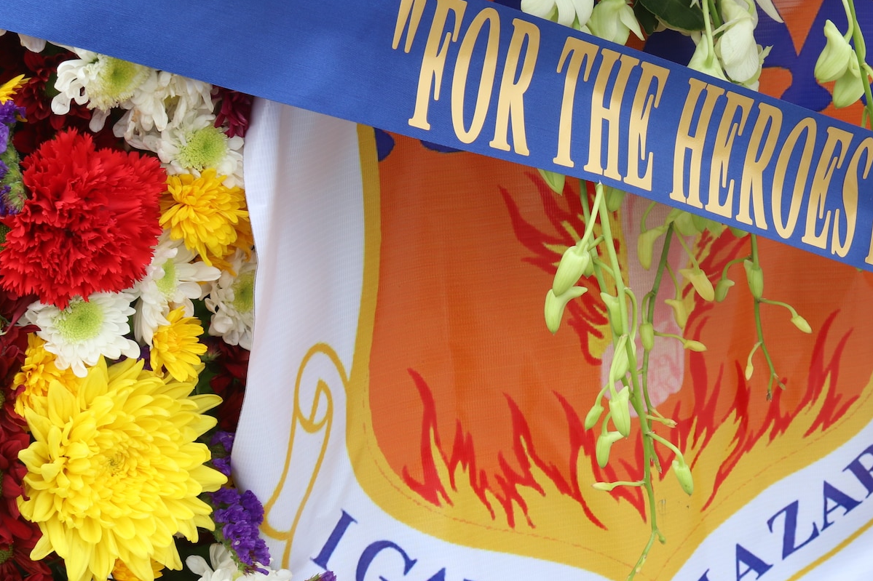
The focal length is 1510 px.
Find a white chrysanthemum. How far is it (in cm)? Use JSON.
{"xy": [85, 330], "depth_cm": 63.9}
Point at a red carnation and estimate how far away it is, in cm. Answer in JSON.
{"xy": [82, 221], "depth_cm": 62.4}
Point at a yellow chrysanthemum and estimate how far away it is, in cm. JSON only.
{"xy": [116, 471], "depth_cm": 63.9}
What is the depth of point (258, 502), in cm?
70.2
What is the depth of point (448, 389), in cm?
79.3
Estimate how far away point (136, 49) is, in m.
0.613
